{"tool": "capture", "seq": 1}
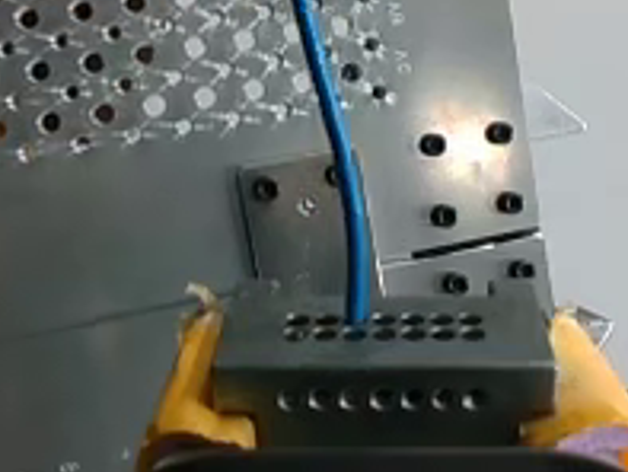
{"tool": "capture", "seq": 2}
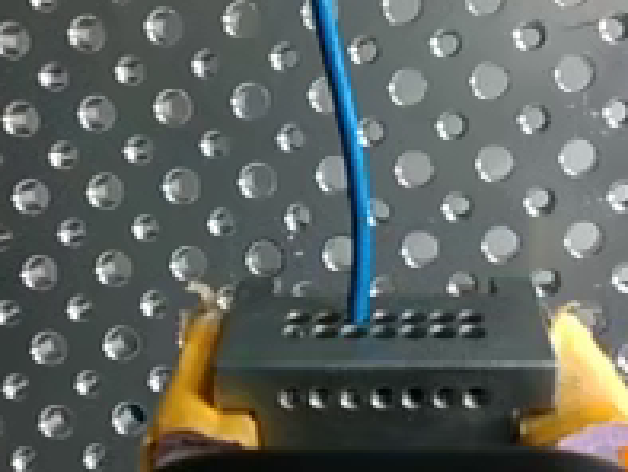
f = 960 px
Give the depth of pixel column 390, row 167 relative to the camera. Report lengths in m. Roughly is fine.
About 0.24m.

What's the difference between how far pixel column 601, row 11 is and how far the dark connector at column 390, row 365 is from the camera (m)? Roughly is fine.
Pixel column 601, row 11 sits 0.11m further back.

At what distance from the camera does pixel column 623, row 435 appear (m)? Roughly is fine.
0.11m or so.

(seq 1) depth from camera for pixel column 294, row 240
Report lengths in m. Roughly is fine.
0.39m, roughly.

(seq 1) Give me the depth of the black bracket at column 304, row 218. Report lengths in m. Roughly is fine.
Close to 0.39m.

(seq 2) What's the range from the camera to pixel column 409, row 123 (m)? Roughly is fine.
Approximately 0.23m.

